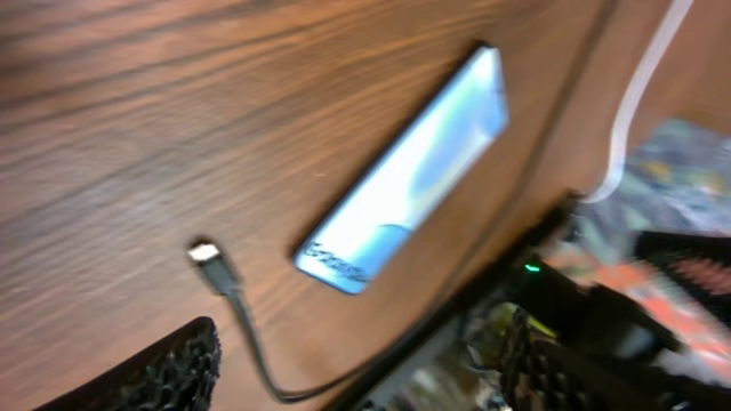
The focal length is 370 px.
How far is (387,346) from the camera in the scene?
14.05 inches

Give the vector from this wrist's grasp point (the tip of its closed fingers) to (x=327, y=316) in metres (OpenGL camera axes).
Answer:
(-0.026, -0.041, -0.155)

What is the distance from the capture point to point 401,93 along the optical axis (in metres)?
0.18

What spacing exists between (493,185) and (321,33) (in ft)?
0.74

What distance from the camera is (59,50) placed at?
91mm

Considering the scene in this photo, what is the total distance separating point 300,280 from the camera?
20.8 cm

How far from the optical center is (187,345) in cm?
8.0

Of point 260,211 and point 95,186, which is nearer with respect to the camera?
point 95,186

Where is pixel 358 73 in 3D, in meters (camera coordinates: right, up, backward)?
(-0.004, 0.056, -0.156)

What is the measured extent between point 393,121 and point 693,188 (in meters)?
0.88

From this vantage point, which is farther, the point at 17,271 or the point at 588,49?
the point at 588,49

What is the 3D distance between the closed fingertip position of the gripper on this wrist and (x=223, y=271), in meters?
0.09

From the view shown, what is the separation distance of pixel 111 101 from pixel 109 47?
0.57 inches

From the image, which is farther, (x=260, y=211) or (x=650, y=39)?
(x=650, y=39)

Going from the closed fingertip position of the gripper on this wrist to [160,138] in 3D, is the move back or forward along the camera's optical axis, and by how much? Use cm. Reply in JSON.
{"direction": "forward", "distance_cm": 2.3}

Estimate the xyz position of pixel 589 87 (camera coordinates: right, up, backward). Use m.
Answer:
(0.209, 0.111, -0.344)

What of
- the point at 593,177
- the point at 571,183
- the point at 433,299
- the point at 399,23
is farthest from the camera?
the point at 593,177

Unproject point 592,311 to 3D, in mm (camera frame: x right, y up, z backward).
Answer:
(217, -101, -354)

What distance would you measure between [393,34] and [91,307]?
158mm

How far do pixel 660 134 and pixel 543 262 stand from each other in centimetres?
57.3

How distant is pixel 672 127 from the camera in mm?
738

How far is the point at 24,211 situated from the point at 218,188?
5.6 cm

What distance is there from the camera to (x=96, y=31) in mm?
94

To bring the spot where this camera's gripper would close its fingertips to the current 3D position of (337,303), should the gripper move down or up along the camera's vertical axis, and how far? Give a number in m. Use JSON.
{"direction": "down", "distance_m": 0.031}

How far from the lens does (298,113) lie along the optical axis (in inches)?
5.81

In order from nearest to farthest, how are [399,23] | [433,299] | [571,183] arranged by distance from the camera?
[399,23]
[433,299]
[571,183]

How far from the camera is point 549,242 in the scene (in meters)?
0.46
